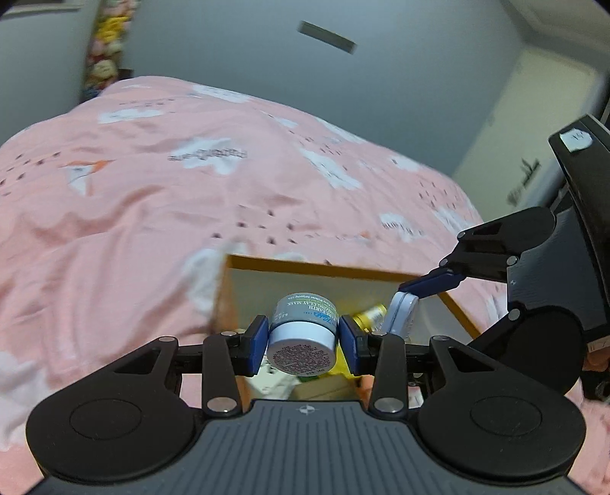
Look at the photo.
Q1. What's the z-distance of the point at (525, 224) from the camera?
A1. That's 136 mm.

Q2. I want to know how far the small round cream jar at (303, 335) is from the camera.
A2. Close to 138 mm.

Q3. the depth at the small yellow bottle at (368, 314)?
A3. Close to 377 mm.

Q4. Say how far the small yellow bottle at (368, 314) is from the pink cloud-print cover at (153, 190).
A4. roughly 381 mm

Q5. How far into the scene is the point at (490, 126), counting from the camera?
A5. About 2053 mm from the camera.

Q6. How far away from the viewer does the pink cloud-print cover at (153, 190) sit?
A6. The pink cloud-print cover at (153, 190) sits about 405 mm away.

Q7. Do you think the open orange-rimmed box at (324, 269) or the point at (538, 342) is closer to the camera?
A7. The point at (538, 342) is closer.

